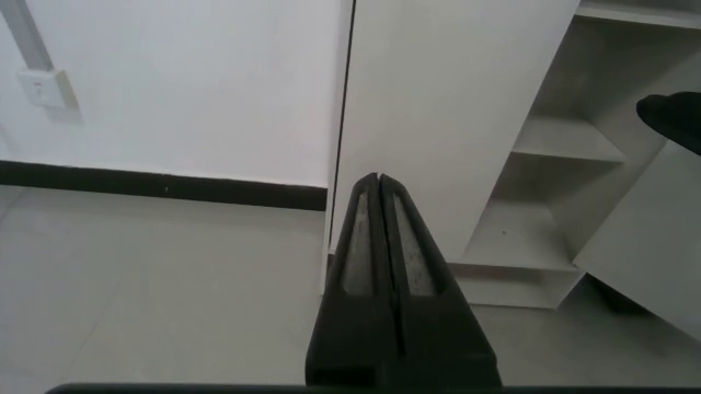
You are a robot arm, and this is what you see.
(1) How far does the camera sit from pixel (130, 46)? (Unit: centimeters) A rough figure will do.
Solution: 74 cm
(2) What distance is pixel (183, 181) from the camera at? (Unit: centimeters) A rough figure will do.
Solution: 92 cm
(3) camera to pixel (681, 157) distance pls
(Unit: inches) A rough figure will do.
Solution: 21 in
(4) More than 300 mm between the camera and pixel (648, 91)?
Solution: yep
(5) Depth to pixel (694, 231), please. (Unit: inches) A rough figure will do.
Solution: 22 in
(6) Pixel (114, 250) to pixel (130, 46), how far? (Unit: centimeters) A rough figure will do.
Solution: 45 cm
